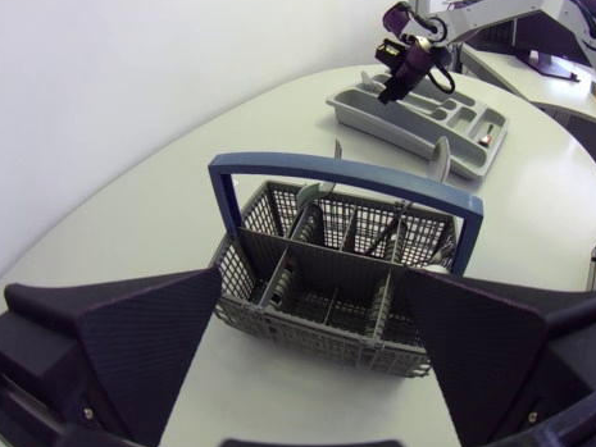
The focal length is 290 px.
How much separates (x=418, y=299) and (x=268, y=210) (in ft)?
0.891

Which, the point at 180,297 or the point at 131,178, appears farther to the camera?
the point at 131,178

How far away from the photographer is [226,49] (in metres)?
0.624

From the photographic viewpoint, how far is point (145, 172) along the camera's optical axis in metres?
0.587

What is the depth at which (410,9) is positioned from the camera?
367 mm

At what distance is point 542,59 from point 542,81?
29.6 centimetres

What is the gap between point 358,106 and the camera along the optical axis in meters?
0.624

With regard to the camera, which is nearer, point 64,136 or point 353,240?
point 353,240

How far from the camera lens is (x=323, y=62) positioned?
87.1 cm

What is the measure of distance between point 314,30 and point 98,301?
955mm

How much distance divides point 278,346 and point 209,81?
0.631 meters

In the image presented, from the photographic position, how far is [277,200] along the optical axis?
34.5 centimetres

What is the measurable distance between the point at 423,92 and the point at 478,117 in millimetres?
189

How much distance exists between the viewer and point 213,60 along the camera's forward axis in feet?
2.037

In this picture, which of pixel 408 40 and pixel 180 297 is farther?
pixel 408 40

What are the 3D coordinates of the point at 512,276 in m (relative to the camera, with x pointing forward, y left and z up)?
(0.329, -0.303, -0.082)

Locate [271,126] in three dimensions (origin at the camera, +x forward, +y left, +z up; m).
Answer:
(0.638, 0.063, 0.222)

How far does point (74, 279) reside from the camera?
1.356 ft

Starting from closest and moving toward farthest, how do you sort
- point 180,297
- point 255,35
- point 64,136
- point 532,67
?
1. point 180,297
2. point 64,136
3. point 255,35
4. point 532,67

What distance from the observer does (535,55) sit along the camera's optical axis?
925 millimetres

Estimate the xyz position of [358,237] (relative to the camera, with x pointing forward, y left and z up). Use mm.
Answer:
(349, -73, -18)

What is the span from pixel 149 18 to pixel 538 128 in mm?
990

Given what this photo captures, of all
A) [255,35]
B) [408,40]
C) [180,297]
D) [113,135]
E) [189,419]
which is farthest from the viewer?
[255,35]
